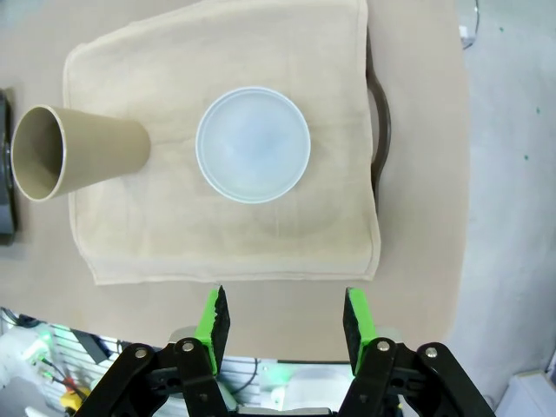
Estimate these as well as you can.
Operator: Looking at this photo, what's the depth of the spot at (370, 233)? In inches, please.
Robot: about 13.4 inches
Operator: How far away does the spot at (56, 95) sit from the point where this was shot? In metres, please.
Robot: about 0.371 metres
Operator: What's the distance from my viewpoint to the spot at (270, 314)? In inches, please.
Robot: about 15.6 inches
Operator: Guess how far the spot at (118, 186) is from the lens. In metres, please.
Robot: about 0.377 metres
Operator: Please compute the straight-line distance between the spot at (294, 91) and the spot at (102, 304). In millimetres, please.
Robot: about 420 millimetres
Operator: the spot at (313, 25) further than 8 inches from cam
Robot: yes
